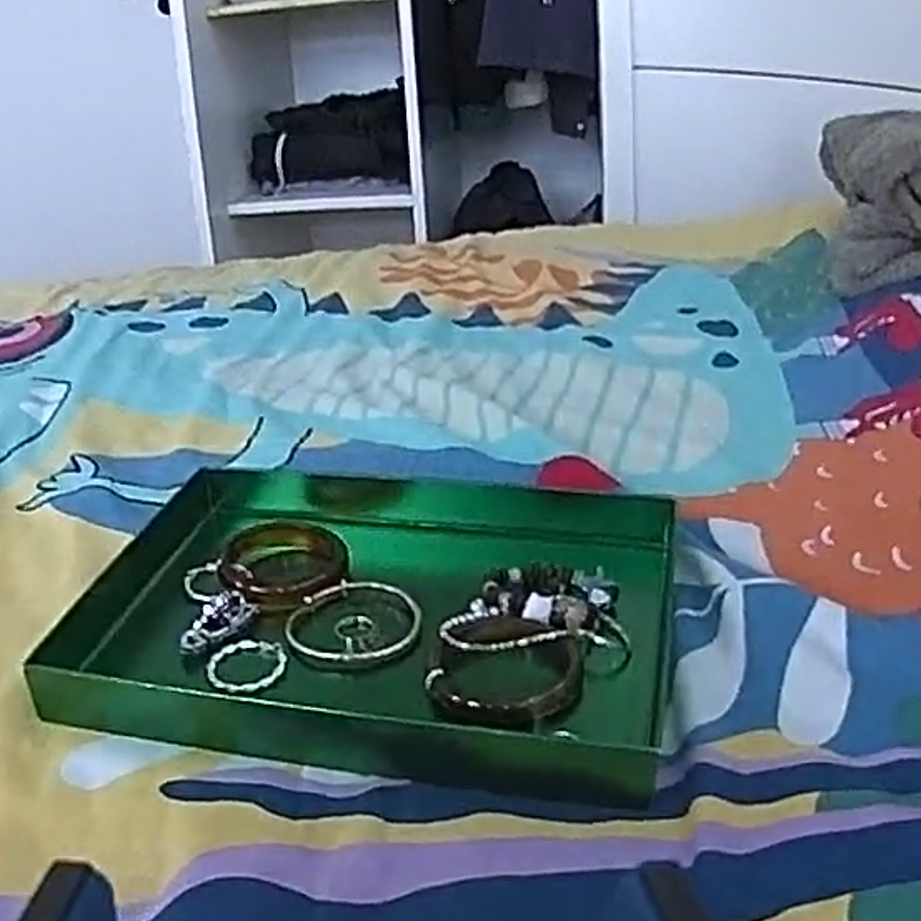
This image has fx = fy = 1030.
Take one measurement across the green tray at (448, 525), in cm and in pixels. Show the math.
Real span ≈ 31.3 cm
Opposite edges: (76, 601), (672, 653)
Span in the image = √((672 - 76)² + (653 - 601)²) = 598 px
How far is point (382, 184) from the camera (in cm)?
173.9
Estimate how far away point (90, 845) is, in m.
0.421
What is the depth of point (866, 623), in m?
0.461
